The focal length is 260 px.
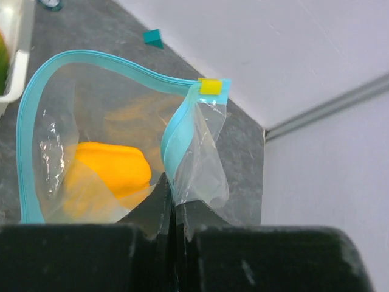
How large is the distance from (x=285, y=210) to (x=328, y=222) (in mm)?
94

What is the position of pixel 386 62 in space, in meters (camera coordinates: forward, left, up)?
(0.549, -0.382, 0.166)

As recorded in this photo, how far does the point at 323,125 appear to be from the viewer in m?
0.64

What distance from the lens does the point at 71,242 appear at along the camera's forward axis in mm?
32

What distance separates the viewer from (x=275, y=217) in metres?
0.59

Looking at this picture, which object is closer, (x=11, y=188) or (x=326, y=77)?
(x=11, y=188)

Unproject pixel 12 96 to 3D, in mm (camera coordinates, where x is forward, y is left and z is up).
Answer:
(239, 174, 48)

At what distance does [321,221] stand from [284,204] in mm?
93

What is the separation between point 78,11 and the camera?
436mm

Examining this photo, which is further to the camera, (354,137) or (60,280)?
(354,137)

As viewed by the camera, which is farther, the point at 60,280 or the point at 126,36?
the point at 126,36

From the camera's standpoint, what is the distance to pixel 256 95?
26.08 inches

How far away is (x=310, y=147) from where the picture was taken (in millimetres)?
629

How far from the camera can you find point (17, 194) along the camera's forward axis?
28.3 cm

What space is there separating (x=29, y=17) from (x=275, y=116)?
1.919 feet

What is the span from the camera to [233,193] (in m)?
0.54

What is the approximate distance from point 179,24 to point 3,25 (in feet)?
1.07
